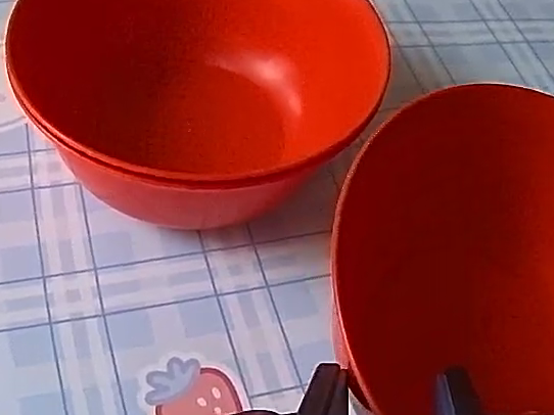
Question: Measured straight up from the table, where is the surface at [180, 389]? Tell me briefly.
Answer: Its height is 0.0 cm.

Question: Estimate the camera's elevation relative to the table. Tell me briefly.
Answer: The camera is at 20.7 cm.

